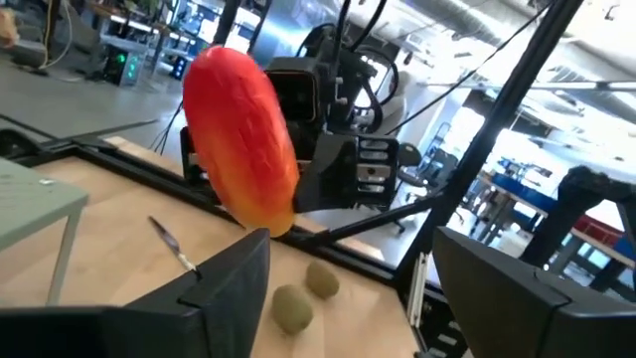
Operator: Tell me whether the big glossy red-orange oval fruit at column 243, row 148 is left or right of the end effector.
Robot: left
Operator: Still short of the brownish-green oval fruit at column 292, row 311 after the jaws advance 0.1 metres straight ahead? Answer yes or no.
Robot: yes
Operator: Seen from my wrist camera, is the big glossy red-orange oval fruit at column 243, row 148 above or below my line, and how far? I need it in meters.
Robot: up 0.013
